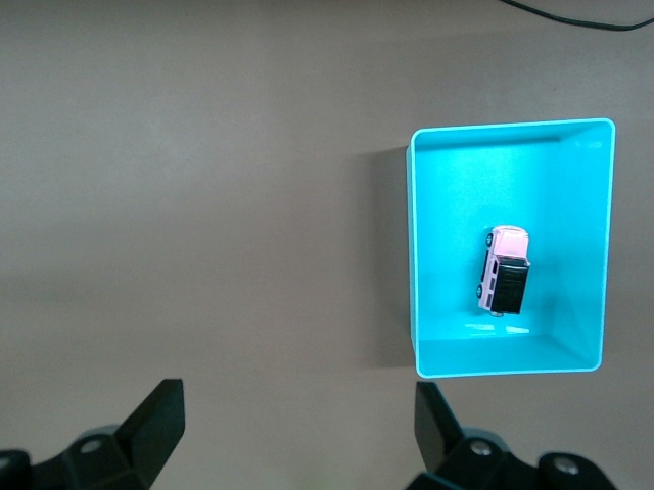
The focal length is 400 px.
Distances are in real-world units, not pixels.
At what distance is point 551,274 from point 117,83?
26.94 inches

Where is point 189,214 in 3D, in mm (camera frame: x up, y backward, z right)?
(47, -587, -208)

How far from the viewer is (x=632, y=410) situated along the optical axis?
609 mm

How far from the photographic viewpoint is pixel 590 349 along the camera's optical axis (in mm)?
510

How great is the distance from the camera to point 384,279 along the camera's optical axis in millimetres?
592

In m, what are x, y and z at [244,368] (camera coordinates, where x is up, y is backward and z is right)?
(-0.192, -0.623, -0.134)

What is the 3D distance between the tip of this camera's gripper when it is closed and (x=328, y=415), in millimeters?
513

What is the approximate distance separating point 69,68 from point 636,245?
853 millimetres

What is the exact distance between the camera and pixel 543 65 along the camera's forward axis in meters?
0.54

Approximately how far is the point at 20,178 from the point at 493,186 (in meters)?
0.70

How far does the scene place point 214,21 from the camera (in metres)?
0.54

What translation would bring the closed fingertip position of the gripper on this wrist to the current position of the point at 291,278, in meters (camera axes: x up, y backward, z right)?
(0.012, -0.433, -0.046)

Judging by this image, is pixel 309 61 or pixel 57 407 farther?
pixel 57 407

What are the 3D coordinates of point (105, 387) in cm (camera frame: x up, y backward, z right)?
(-22.9, -63.7, -36.4)

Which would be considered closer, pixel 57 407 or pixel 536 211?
pixel 536 211

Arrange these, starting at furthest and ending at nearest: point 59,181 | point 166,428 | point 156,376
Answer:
point 156,376 > point 59,181 > point 166,428

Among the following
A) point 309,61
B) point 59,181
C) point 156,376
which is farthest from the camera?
point 156,376

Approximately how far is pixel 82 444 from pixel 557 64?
25.46 inches

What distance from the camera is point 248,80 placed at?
1.812 feet

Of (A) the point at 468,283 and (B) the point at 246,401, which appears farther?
(B) the point at 246,401

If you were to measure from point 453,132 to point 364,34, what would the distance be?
0.20m

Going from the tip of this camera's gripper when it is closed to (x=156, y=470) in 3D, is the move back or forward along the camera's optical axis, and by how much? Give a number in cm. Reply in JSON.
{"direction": "back", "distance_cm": 3.7}

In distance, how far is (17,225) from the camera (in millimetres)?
597

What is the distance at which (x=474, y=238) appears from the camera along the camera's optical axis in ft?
1.89

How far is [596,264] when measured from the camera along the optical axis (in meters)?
0.49

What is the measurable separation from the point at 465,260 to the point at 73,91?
0.62 meters

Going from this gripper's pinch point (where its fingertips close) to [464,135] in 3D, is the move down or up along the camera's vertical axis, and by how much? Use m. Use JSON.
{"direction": "up", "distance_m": 0.195}
